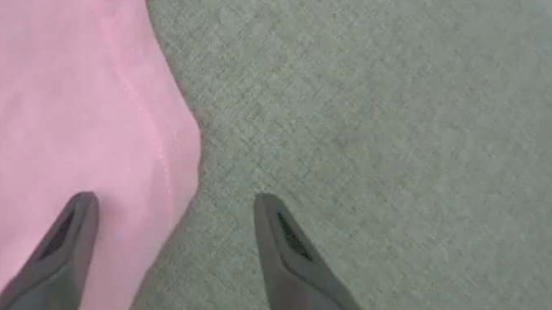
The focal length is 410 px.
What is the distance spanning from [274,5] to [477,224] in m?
0.089

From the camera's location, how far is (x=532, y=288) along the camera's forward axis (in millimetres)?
140

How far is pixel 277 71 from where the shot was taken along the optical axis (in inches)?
4.83

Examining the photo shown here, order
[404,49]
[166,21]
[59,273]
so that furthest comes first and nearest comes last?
[404,49] → [166,21] → [59,273]

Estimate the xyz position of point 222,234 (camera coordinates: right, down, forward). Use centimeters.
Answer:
(-1.5, 2.2, 11.2)

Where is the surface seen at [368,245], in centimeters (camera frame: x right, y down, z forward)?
(2.6, 2.6, 12.5)

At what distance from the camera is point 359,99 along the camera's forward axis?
0.424 feet

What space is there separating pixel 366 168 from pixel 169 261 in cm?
6.3

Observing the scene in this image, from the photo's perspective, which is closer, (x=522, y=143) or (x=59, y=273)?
(x=59, y=273)

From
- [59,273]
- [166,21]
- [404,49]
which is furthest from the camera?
[404,49]

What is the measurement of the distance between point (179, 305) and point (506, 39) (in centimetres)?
13.0

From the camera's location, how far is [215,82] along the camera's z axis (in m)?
0.116

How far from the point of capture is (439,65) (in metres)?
0.139

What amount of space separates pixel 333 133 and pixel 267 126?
1.9 centimetres

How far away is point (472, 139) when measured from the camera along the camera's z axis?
5.49 inches

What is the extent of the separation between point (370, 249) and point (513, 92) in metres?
0.069

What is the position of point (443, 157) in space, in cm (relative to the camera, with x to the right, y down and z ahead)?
(4.8, 0.1, 13.6)

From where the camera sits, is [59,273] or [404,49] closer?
[59,273]

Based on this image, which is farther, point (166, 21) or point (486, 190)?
point (486, 190)

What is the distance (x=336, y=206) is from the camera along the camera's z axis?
0.123 m

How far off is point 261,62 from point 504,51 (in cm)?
7.9

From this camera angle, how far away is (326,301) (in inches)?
3.13

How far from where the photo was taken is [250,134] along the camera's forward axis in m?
0.118
